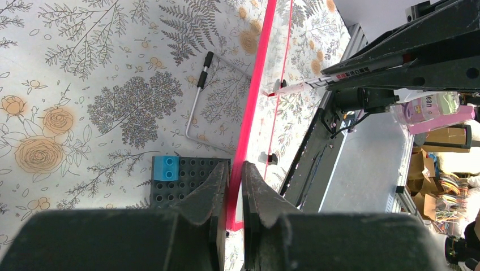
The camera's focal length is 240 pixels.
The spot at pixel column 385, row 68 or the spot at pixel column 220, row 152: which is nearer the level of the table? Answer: the spot at pixel column 220, row 152
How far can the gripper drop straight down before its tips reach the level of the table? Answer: 21.6 cm
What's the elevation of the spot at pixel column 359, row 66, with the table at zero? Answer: 24.0 cm
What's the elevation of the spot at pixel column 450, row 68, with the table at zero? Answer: 30.1 cm
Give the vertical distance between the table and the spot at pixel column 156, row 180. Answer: 1.5 cm
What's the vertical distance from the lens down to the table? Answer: 33.4 cm
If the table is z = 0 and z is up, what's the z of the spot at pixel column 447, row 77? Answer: 29.8 cm
